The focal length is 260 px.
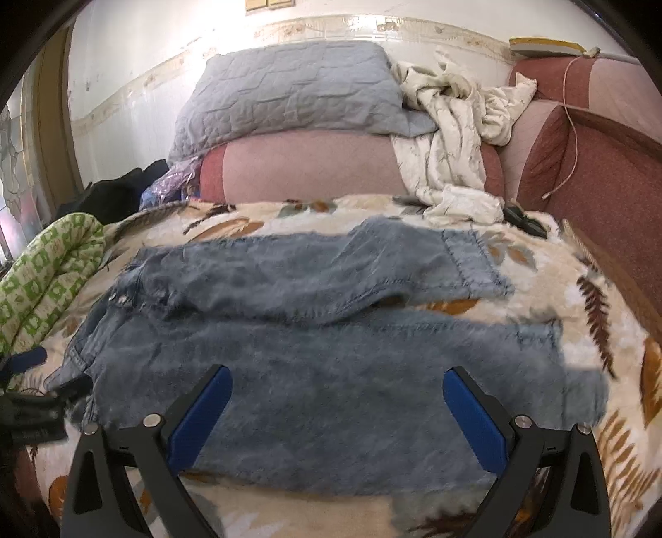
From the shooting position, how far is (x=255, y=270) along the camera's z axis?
0.34m

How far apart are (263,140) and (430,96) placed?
408mm

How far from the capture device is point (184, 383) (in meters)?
0.19

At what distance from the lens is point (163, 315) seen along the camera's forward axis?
0.836ft

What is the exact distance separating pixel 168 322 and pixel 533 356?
0.38 metres

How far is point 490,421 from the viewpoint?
0.06 m

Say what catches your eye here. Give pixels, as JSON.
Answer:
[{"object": "leaf-print bed", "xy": [600, 297]}]

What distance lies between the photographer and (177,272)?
28.5cm

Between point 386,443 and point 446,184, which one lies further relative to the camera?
point 446,184

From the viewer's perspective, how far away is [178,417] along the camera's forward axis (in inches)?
2.57

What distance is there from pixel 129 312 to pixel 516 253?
60.4 cm

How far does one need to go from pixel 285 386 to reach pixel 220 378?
106 millimetres

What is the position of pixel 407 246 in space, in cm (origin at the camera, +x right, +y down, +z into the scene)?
(8.7, -5.5, 29.5)

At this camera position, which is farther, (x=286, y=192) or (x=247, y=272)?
(x=286, y=192)

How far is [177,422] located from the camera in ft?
0.21

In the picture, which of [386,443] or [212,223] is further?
[212,223]

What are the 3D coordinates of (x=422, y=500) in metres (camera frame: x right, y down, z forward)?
(0.059, 0.142, 0.122)

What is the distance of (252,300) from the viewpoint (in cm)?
26.8
